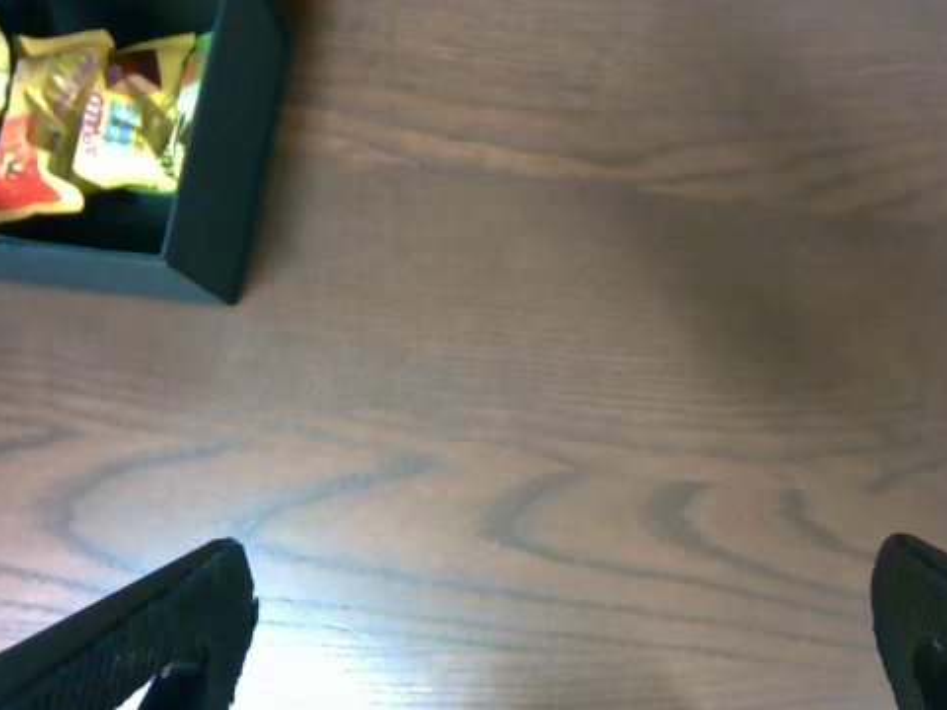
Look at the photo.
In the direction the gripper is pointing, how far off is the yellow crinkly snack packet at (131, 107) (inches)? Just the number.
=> 11.9
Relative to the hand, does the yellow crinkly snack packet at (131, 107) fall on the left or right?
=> left
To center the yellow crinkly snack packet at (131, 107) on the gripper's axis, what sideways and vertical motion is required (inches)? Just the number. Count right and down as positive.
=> [-9.2, -1.9]
